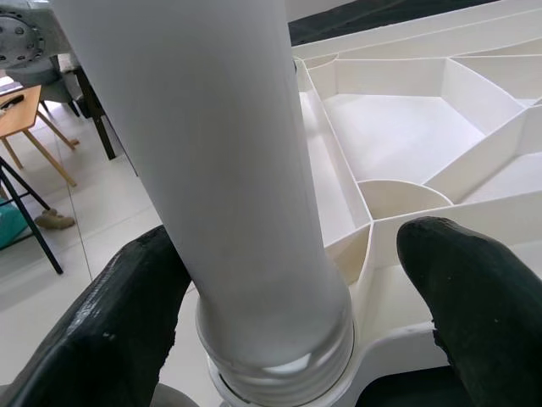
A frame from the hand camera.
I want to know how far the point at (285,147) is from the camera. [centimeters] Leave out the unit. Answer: 6.7
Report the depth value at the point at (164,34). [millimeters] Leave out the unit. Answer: 54
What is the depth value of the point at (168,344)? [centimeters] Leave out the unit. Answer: 7.5
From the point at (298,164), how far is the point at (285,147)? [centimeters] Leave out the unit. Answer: 0.6
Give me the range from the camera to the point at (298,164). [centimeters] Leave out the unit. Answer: 7.1
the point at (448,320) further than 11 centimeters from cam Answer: No.
